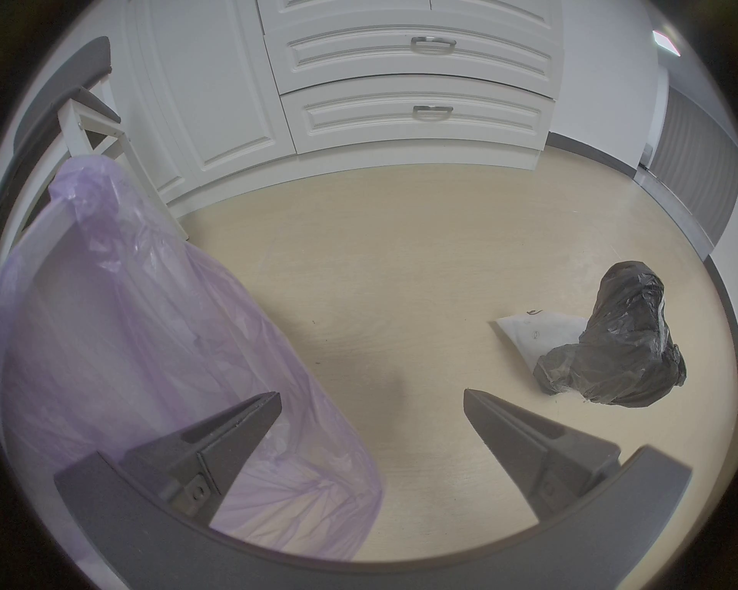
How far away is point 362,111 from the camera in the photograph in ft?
1.355

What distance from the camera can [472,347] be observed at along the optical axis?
218mm

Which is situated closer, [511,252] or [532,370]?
[532,370]

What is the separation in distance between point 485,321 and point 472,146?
22.43 inches

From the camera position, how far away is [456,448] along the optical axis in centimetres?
15.9

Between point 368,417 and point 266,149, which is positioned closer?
point 368,417

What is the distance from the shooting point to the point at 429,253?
12.37 inches

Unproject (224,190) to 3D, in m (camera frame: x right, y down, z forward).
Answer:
(-0.529, -0.384, 0.579)

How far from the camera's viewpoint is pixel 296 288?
0.999 ft

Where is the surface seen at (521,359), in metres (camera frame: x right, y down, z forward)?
(0.185, 0.077, 0.198)

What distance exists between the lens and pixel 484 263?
0.289 m

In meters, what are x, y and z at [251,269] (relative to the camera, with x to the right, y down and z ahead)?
(-0.226, -0.051, 0.348)

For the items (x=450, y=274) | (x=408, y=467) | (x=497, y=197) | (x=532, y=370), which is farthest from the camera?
(x=497, y=197)

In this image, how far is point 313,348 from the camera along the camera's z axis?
0.244 metres

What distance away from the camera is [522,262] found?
0.924 feet

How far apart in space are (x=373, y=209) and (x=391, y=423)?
1.271ft

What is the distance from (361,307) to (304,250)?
17.2cm

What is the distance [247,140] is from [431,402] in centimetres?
76.3

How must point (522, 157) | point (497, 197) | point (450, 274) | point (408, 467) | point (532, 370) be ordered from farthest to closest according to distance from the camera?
point (522, 157) → point (497, 197) → point (450, 274) → point (532, 370) → point (408, 467)

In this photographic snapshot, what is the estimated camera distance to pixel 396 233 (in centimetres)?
35.1

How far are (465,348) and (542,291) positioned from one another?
0.549ft

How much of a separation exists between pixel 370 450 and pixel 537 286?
320 mm

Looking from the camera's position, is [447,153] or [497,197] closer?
[497,197]
